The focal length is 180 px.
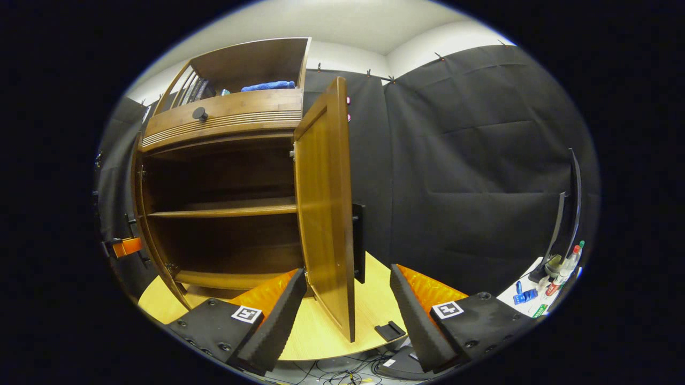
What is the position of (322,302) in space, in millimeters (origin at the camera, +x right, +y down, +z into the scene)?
(-59, 330, 384)

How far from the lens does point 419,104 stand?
92.8 centimetres

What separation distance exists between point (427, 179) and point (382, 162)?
356 mm

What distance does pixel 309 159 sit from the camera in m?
0.31

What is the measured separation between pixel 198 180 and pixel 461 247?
145.1 cm

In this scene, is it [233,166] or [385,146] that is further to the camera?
[385,146]

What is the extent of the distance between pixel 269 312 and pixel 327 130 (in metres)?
0.22

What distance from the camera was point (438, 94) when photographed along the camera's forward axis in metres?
0.78

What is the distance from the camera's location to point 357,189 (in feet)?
3.76

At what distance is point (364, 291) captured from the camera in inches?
22.47

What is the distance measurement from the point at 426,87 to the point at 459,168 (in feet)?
2.20

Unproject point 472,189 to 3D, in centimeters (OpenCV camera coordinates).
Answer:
(67.7, -4.5, 71.8)

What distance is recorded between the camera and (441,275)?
0.87 metres

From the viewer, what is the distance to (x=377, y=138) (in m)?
1.15

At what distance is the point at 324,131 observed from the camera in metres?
0.22

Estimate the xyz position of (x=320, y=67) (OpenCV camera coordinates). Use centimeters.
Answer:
(-18.7, -115.3, 96.8)

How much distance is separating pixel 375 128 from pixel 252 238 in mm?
1132

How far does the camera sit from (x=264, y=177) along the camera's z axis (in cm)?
73.1

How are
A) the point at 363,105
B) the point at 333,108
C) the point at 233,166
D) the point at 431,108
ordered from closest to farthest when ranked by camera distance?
the point at 333,108, the point at 233,166, the point at 431,108, the point at 363,105

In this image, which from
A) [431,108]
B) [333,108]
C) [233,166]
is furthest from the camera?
[431,108]

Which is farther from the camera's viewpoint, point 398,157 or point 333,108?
point 398,157

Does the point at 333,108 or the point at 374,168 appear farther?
the point at 374,168

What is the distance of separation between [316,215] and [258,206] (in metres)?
0.27
